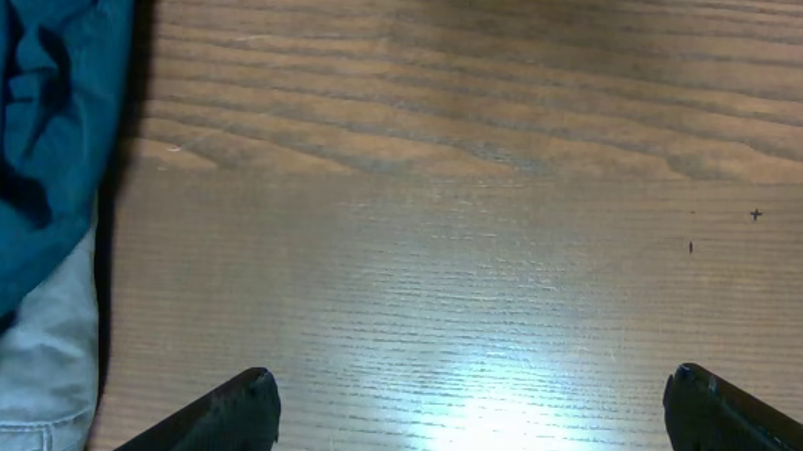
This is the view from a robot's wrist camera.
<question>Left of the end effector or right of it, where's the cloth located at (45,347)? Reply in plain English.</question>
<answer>The cloth located at (45,347) lies to the gripper's left.</answer>
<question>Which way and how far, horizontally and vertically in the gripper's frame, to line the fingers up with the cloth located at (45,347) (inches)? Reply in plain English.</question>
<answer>To center the cloth located at (45,347) on the tool axis, the gripper moves 8.5 inches left and 3.6 inches down.</answer>
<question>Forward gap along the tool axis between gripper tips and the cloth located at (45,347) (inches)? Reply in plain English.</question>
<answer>In the pointing direction, the distance still to close between the jaws and the cloth located at (45,347) is 4.6 inches.</answer>
